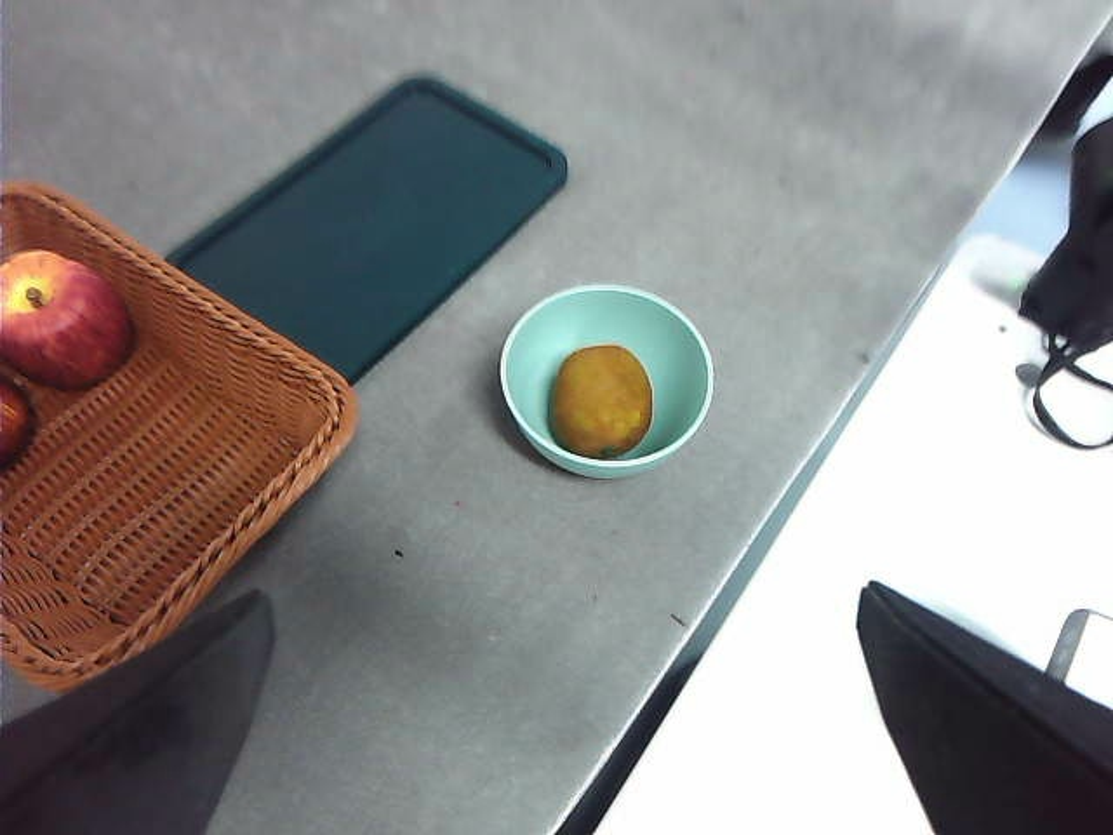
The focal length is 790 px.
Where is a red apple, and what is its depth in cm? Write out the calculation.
Location: (63, 317)
Opposite edges: (66, 260), (66, 388)
Span in the image = 388 - 260 = 128 px
Physical span ~ 7.3 cm
Distance = focal length * physical span / span in the image = 790 * 7.3 / 128 = 45.1 cm
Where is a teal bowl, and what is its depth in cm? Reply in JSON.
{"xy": [597, 313], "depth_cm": 48.3}
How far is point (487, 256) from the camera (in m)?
0.553
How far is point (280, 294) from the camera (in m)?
0.526
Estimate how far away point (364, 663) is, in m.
0.410
